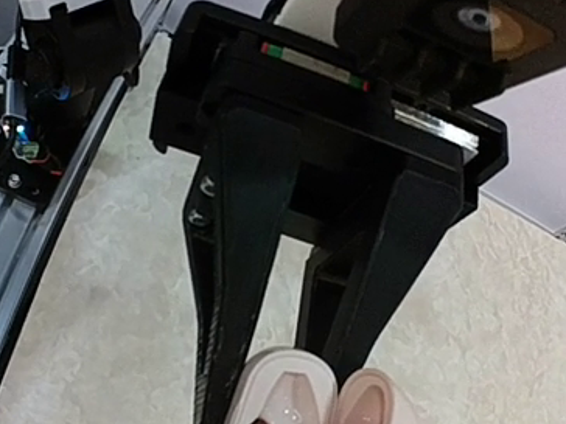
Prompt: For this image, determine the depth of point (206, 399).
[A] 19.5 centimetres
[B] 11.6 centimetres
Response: [B]

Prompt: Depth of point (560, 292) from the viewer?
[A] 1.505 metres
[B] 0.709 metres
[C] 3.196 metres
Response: [B]

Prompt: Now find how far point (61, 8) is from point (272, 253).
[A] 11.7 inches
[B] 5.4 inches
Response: [A]

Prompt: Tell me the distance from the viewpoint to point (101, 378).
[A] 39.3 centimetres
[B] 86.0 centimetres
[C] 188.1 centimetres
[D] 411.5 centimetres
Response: [A]

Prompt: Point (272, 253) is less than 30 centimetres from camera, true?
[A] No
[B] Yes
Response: [B]

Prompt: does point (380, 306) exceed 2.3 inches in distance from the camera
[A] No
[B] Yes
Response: [B]

